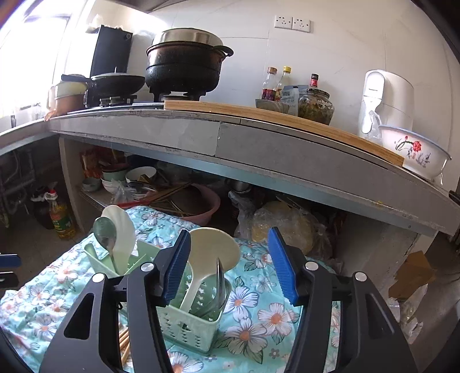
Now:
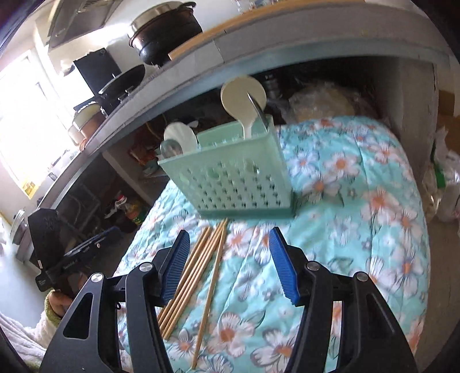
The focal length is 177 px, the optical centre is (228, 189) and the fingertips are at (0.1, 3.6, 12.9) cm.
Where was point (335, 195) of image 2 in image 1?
[257, 352]
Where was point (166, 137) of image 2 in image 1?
[107, 214]
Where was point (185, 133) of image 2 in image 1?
[127, 225]
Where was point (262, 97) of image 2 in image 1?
[228, 258]
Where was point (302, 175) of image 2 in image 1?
[231, 315]
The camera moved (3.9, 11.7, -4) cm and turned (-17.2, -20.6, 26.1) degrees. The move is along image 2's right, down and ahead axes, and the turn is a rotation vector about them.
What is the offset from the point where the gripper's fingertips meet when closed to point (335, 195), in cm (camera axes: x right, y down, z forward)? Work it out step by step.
Same point in image 1: (257, 352)
Lens distortion: too large to triangulate
Depth ~ 22.6 cm
Right of the camera ~ 15.8 cm
Down from the camera ~ 0.9 cm
From the fingertips = (right, down, depth) - fingertips = (15.8, 0.9, 22.6) - (0.1, 3.6, 12.9) = (15.7, -2.7, 9.7) cm
Between the fingers? no
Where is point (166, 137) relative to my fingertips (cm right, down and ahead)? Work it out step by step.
Same point in image 1: (107, 214)
Lens distortion: too large to triangulate
Depth ~ 30.1 cm
Right of the camera ~ -11.3 cm
Down from the camera ~ -9.6 cm
From the fingertips = (right, down, depth) - fingertips = (-11.3, -9.6, 30.1) - (0.1, 3.6, 12.9) = (-11.4, -13.2, 17.2) cm
Between the fingers? no
